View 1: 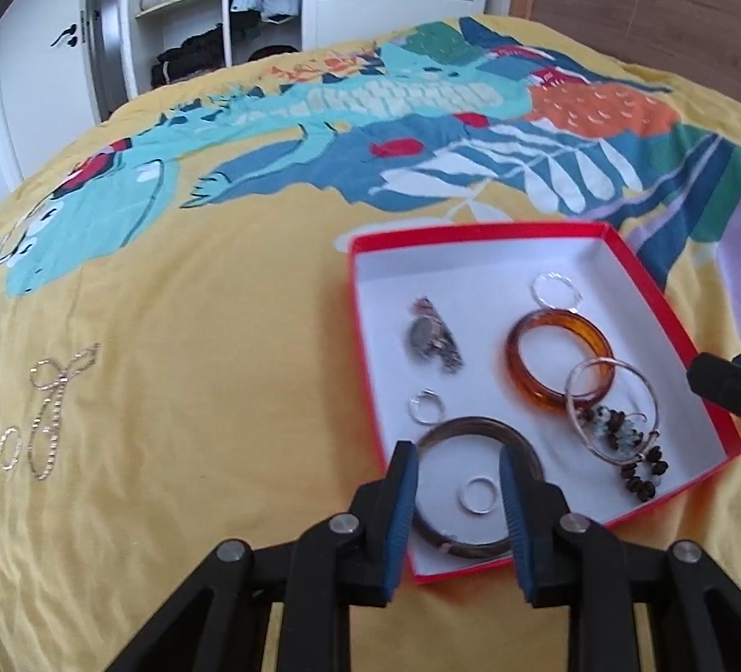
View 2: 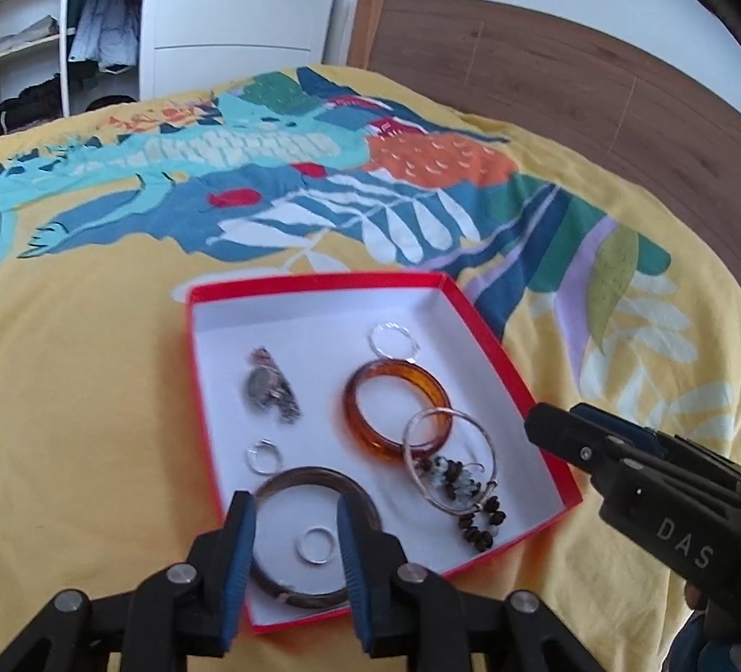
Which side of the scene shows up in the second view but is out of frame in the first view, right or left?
right

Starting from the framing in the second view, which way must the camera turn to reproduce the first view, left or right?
left

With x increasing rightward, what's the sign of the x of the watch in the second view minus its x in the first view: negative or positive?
negative

